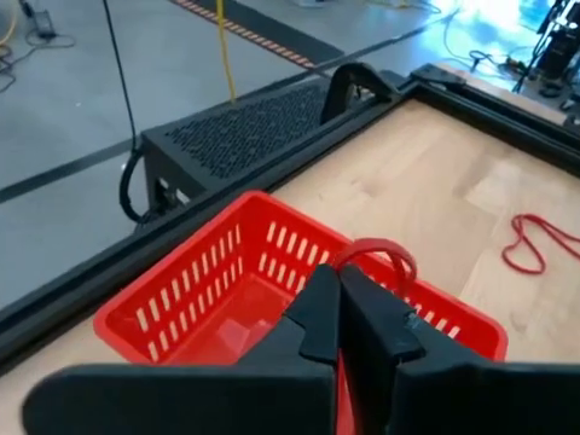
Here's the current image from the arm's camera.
Q1. Which one's nearer, the point at x=219, y=375 or the point at x=121, y=201?
(A) the point at x=219, y=375 (B) the point at x=121, y=201
A1. (A) the point at x=219, y=375

Q2. I'd like the distance from the camera to the point at x=169, y=157.
(A) 1375 mm (B) 760 mm (C) 420 mm (D) 232 mm
A2. (B) 760 mm

Q3. depth of the point at x=514, y=143
(A) 452 mm (B) 636 mm (C) 1261 mm (D) 896 mm
A3. (A) 452 mm

Q4. How far away does the point at x=367, y=289 sit from the point where this was shot?
(A) 43 mm (B) 86 mm (C) 21 mm
A4. (B) 86 mm

Q5. Estimate the distance from the camera to the point at x=51, y=98.
(A) 5958 mm (B) 3308 mm (C) 10732 mm (D) 1836 mm
A5. (D) 1836 mm

